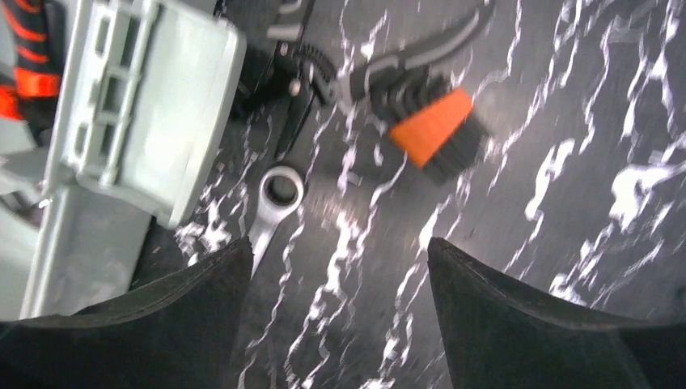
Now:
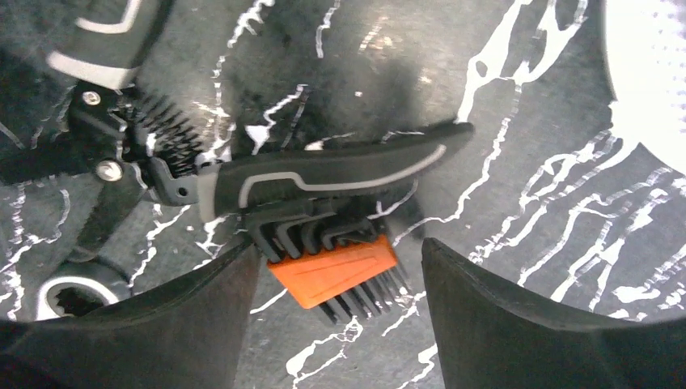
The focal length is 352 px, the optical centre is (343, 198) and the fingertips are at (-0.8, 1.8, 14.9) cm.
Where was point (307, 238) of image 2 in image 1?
[409, 99]
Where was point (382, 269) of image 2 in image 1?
[464, 114]
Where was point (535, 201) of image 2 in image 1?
[564, 45]
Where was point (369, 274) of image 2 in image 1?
[456, 120]
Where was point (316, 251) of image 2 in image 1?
[417, 110]
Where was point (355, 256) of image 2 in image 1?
[443, 105]
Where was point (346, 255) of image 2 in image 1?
[437, 106]
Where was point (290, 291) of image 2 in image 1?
[408, 153]
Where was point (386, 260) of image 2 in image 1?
[465, 105]
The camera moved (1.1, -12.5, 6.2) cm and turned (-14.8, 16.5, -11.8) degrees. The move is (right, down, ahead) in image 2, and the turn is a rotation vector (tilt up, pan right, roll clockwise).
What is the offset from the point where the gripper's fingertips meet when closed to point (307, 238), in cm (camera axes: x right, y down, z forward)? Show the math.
Same point in image 1: (409, 99)
Lens distortion: small
With the camera's turn undone = (409, 99) rotated by (14.8, -16.5, 11.8) degrees = (339, 1)
Parallax in y = 1 - 238 = -237 px
Pixels from centre = 1 - 198 = -197 px
Depth = (focal length × move down - pixels from centre × move ahead) / parallax = (352 × (-12.5) - (-197) × 6.2) / (-237) = (-4400 - (-1221.4)) / (-237) = -3178.6 / (-237) = 13.4 cm
Right of the camera = (x - centre x) × depth / focal length = (307 - 343) × 13.4 / 352 = -1.4 cm
Down from the camera = (y - centre y) × depth / focal length = (238 - 198) × 13.4 / 352 = 1.5 cm
Offset = (right, down, depth) - fingertips = (-1.4, 1.5, 13.4) - (-0.8, 1.8, 14.9) = (-0.6, -0.3, -1.5) cm
Would the fingertips close on that exact spot? maybe
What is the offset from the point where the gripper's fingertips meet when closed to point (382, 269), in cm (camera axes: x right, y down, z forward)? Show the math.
Same point in image 1: (464, 114)
Lens distortion: small
With the camera's turn undone = (464, 114) rotated by (14.8, -16.5, 11.8) degrees = (388, 36)
Parallax in y = 36 - 269 = -233 px
Pixels from centre = 36 - 198 = -162 px
Depth = (focal length × move down - pixels from centre × move ahead) / parallax = (352 × (-12.5) - (-162) × 6.2) / (-233) = (-4400 - (-1004.4)) / (-233) = -3395.6 / (-233) = 14.6 cm
Right of the camera = (x - centre x) × depth / focal length = (382 - 343) × 14.6 / 352 = 1.6 cm
Down from the camera = (y - centre y) × depth / focal length = (269 - 198) × 14.6 / 352 = 2.9 cm
Offset = (right, down, depth) - fingertips = (1.6, 2.9, 14.6) - (-0.8, 1.8, 14.9) = (2.4, 1.1, -0.3) cm
Would the fingertips close on that exact spot? maybe
